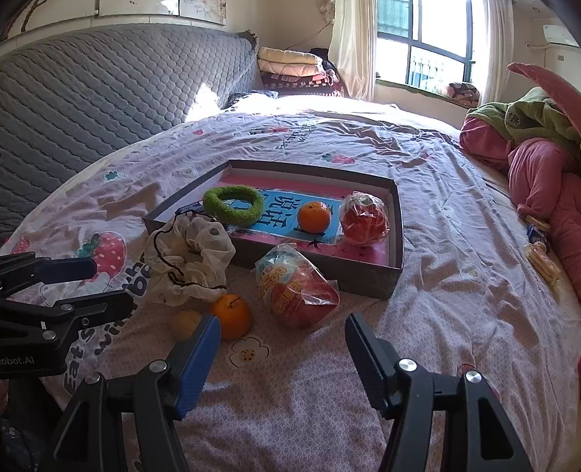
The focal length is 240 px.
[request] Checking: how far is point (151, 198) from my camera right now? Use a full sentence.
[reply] Measured from the camera, point (151, 198) is 37.1 cm away.
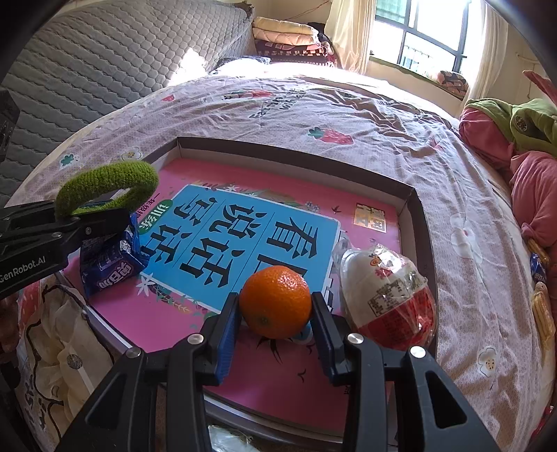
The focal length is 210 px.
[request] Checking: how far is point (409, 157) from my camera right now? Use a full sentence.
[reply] Measured from the camera, point (409, 157) is 29.5 cm away.
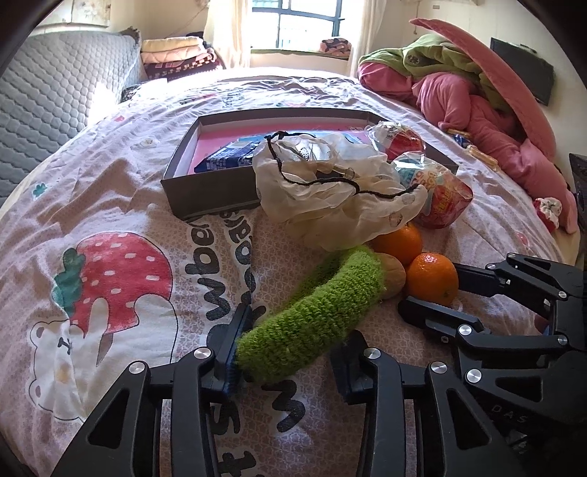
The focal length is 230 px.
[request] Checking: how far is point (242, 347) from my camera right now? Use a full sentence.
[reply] Measured from the camera, point (242, 347) is 7.5 cm away.
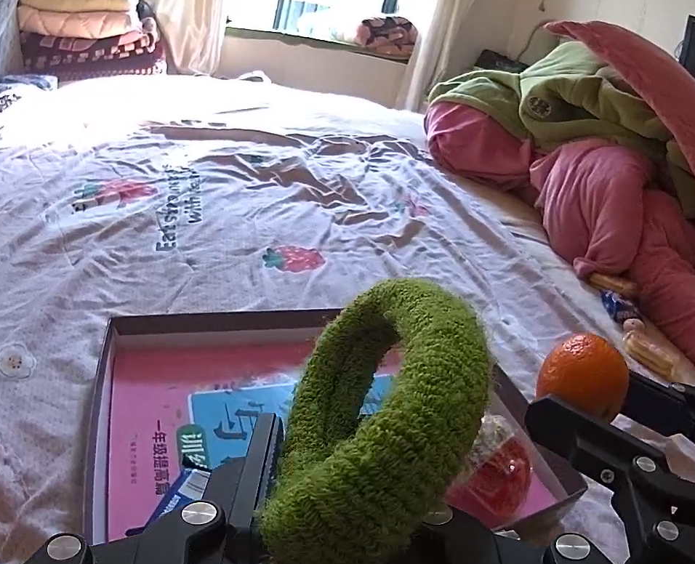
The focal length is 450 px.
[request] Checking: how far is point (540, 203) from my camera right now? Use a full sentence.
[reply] Measured from the camera, point (540, 203) is 82.7 cm away.
